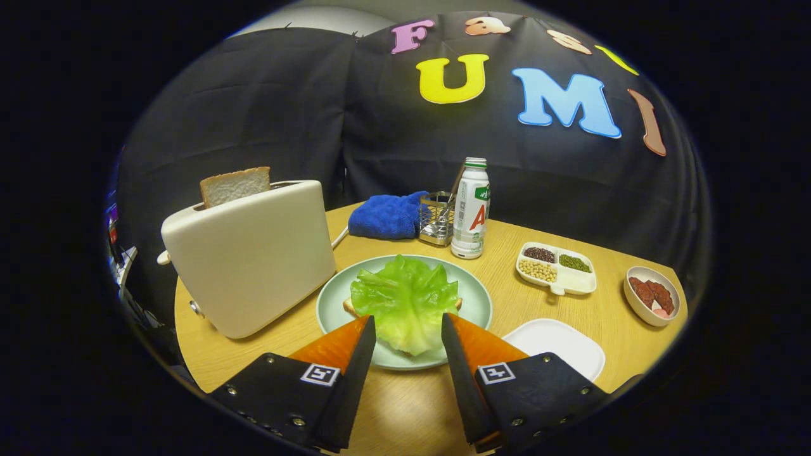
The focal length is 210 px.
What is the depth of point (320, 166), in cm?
90.9
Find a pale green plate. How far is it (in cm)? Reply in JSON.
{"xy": [333, 317], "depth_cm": 21.1}
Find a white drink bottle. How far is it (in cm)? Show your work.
Position in the image: (471, 214)
Endpoints: (455, 206), (489, 210)
Apparent size = sqrt((489 - 455)^2 + (210 - 206)^2) = 34 px
True size: about 6.1 cm
Depth = focal length * true size / apparent size = 210 * 6.1 / 34 = 37.7 cm
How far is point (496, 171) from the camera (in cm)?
60.7
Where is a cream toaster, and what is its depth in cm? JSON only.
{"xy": [249, 249], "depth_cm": 16.2}
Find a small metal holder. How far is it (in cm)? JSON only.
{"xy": [438, 232], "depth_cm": 43.0}
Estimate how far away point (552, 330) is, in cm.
18.6
